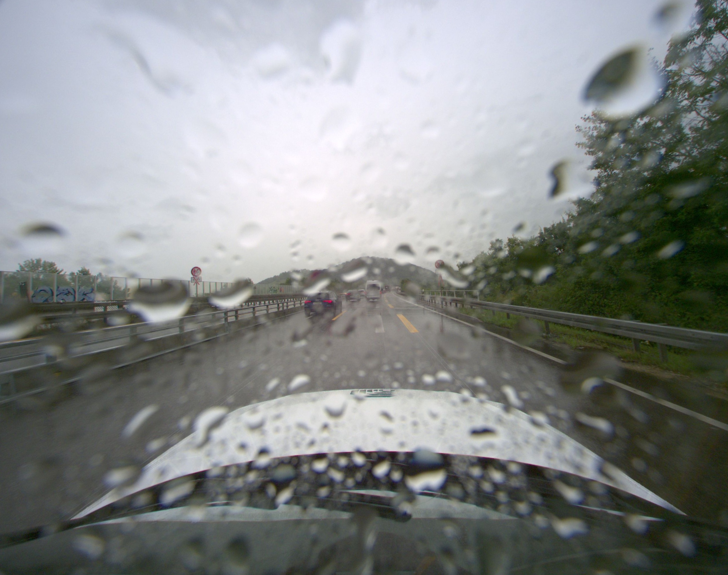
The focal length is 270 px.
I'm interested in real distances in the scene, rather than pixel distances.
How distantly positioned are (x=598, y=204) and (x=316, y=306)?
517 inches

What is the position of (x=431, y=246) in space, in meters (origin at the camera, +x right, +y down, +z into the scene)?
(4.93, -3.08, 21.49)

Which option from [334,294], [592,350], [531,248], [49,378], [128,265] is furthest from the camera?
[531,248]

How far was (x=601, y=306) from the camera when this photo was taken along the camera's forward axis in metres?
10.1

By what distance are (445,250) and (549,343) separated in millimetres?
14641

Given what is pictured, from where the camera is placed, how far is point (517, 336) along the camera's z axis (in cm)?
785

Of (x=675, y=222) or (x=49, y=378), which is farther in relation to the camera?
(x=675, y=222)

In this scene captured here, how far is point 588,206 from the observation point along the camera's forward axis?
10.8m

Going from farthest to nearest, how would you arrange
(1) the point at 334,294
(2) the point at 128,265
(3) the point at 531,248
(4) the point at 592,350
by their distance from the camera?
(3) the point at 531,248 → (2) the point at 128,265 → (1) the point at 334,294 → (4) the point at 592,350

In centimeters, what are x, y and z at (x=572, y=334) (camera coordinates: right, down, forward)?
(569, 135, 762)

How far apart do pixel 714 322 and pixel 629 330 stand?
3.66 meters

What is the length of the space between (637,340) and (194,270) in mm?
23658

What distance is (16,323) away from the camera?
9.66 meters

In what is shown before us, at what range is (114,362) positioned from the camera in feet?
18.8

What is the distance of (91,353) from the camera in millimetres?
5013

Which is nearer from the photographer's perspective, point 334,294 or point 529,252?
point 334,294

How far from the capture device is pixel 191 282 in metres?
20.0

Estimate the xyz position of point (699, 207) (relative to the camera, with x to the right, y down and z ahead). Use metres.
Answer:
(9.14, -2.15, 7.55)

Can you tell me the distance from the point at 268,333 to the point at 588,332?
499 inches

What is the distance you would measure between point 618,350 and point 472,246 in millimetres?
15849

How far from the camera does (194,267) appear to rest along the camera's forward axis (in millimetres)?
20153

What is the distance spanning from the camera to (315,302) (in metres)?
14.8
